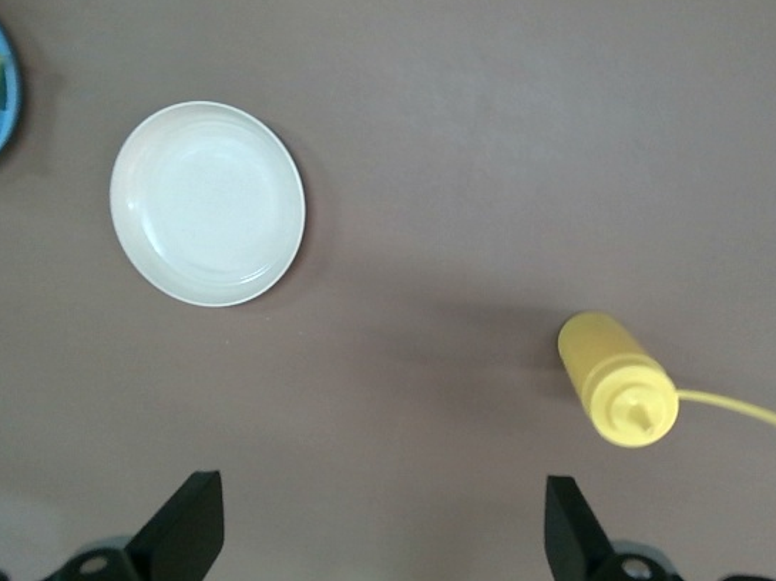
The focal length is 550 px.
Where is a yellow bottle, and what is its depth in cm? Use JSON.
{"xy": [628, 393], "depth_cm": 37.8}
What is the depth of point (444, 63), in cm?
51.4
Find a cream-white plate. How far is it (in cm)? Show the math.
Location: (208, 194)
Opposite edges: (207, 103), (207, 305)
Size in the image = 305 - 103 = 202 px
Real size ≈ 20.0 cm
Depth = focal length × real size / size in the image = 550 × 20.0 / 202 = 54.5 cm
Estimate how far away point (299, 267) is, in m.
0.565
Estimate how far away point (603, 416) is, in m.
0.389
